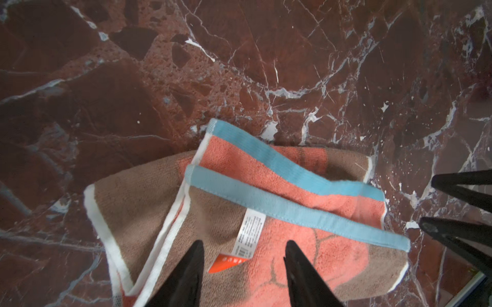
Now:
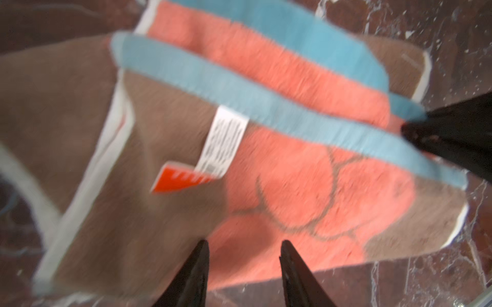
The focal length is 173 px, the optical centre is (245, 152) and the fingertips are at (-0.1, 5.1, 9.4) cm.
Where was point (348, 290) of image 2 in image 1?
out of view
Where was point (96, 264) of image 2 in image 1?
out of view
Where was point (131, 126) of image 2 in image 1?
[190, 219]
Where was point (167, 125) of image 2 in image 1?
[215, 221]
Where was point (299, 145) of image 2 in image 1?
[297, 229]
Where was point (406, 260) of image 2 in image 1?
[367, 298]
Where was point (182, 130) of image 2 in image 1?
[224, 225]
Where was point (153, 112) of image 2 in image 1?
[207, 212]
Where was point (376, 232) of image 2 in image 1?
[343, 281]
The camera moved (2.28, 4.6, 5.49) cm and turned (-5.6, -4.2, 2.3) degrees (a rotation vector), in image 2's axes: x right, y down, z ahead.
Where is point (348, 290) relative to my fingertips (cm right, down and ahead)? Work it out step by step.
In image 1: out of view, so can't triangulate
Depth by eye ~ 15.4 cm
Right of the camera ~ 9.2 cm
Down from the camera ~ 11.5 cm
Offset = (right, down, depth) - fingertips = (9.2, 11.5, 15.4) - (-0.1, 5.1, 9.4) = (9.3, 6.4, 6.0) cm
Between the fingers? no
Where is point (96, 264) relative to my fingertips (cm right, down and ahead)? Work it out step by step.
In image 1: out of view, so can't triangulate
Depth by eye ~ 8.1 cm
Right of the camera ~ -6.9 cm
Down from the camera ~ 4.9 cm
Offset = (right, down, depth) - fingertips = (-6.9, 4.9, 8.1) - (-0.1, 5.1, 9.4) = (-6.8, -0.2, -1.3) cm
Between the fingers? no
